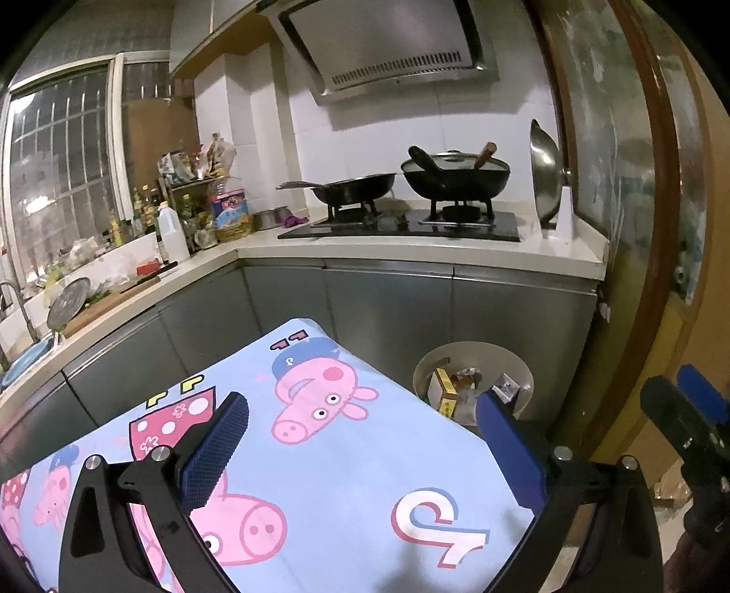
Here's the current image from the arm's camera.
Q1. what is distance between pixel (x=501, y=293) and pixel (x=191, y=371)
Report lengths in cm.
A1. 96.6

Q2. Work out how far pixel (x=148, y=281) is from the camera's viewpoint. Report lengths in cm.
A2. 70.6

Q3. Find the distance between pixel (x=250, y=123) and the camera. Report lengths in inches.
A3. 43.1

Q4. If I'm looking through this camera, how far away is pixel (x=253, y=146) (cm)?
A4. 115.7

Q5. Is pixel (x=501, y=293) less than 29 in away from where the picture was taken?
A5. Yes.

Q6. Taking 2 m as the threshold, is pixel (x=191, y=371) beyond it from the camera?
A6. No.

